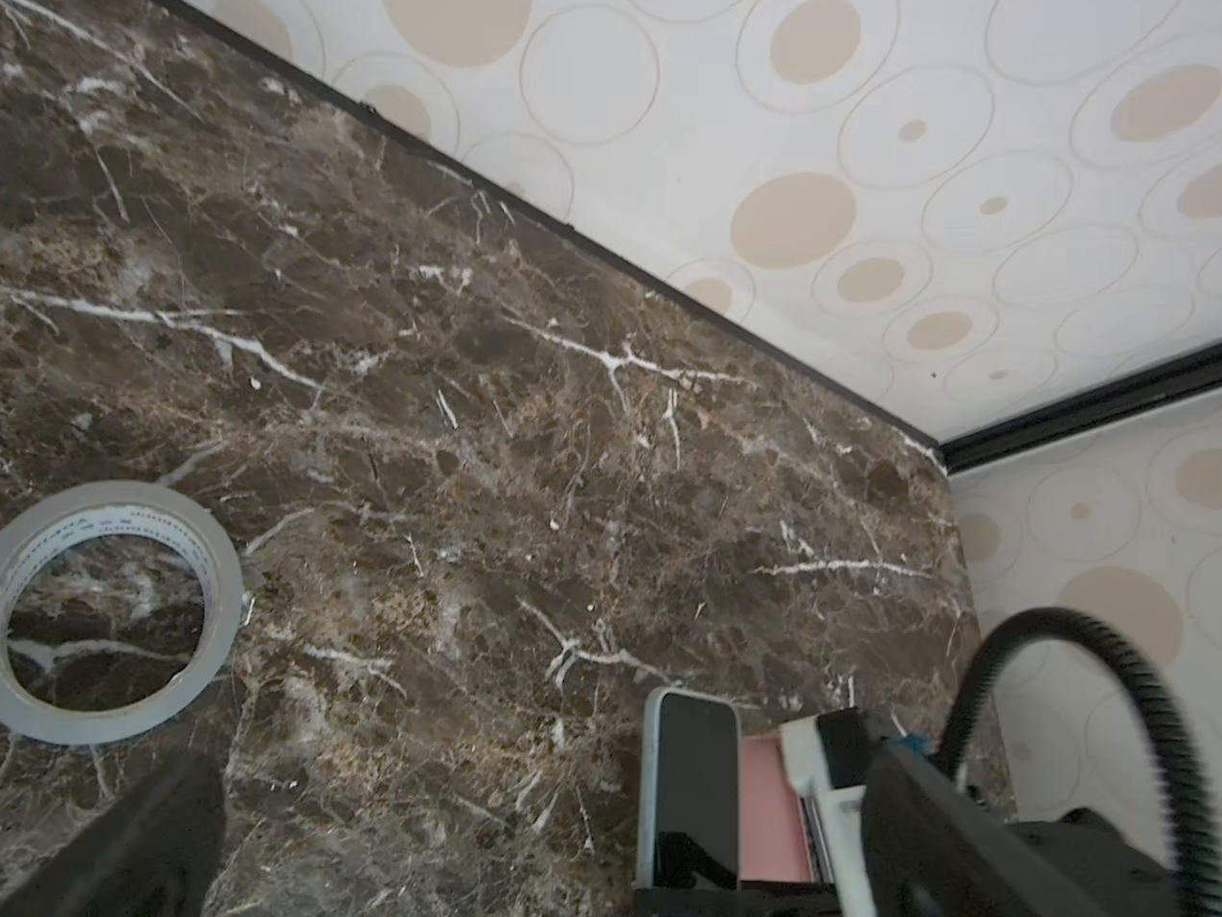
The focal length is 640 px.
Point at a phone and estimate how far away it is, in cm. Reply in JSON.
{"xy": [689, 845], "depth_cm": 35.1}
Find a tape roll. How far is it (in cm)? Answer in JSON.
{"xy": [94, 510], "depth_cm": 26.9}
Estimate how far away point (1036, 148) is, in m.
0.489
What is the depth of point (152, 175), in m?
0.377
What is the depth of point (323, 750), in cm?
32.1
